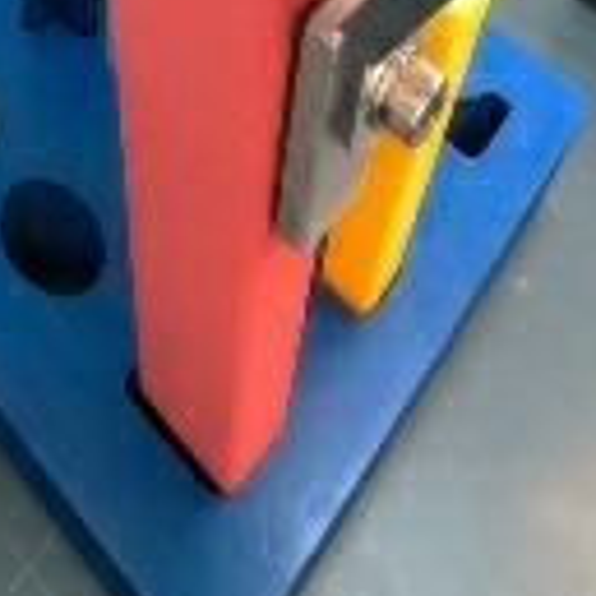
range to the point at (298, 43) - 0.121 metres
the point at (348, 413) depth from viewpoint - 0.238 metres
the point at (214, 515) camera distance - 0.217 metres
